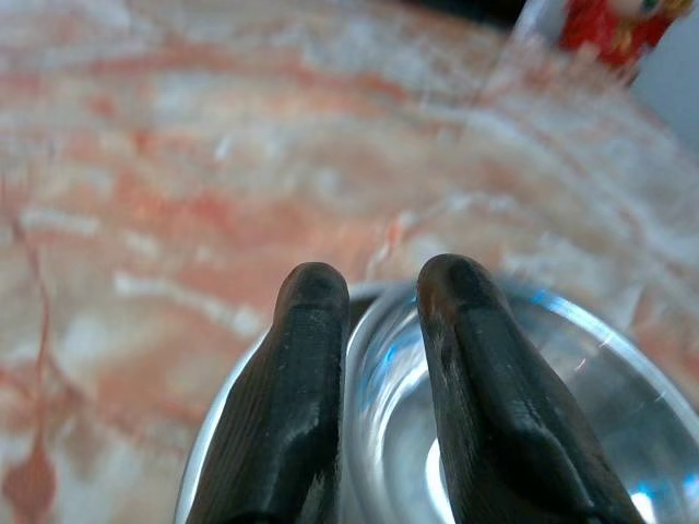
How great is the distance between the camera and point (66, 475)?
145 millimetres

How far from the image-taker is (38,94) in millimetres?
291

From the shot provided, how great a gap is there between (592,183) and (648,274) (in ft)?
0.383

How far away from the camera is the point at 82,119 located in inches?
11.15

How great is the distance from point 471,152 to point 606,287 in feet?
0.523

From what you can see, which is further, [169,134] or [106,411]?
[169,134]

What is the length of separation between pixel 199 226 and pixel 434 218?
5.96 inches

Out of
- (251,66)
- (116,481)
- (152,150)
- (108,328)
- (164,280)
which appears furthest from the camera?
(251,66)

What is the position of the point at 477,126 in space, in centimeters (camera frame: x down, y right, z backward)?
(-13.3, 12.2, -43.0)

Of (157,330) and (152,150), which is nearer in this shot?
(157,330)

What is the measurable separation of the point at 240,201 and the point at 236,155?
1.92 inches

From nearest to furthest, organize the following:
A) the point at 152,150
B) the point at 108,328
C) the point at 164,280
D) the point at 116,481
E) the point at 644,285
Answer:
the point at 116,481
the point at 108,328
the point at 164,280
the point at 152,150
the point at 644,285

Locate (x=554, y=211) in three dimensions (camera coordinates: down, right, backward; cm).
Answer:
(-4.1, 16.0, -34.9)

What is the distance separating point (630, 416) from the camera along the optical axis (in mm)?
154

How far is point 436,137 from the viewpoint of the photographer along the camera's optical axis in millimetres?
389

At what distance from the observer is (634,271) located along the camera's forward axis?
31.9 centimetres

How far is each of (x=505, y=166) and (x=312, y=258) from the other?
222 millimetres

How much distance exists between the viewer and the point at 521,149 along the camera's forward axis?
1.370 ft

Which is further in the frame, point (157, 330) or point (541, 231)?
point (541, 231)

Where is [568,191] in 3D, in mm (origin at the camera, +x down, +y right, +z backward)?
(-61, 187, -381)

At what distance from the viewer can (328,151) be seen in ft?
1.072

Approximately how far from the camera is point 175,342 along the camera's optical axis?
18.8 cm
